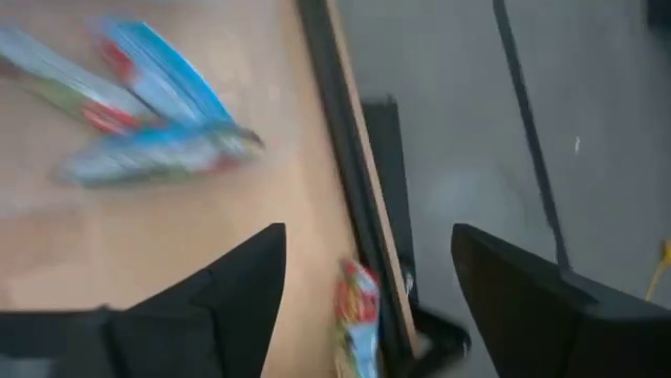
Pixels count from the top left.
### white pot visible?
No.

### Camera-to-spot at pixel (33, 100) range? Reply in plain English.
From where the picture was taken, the spot at pixel (33, 100) is about 0.231 metres away.

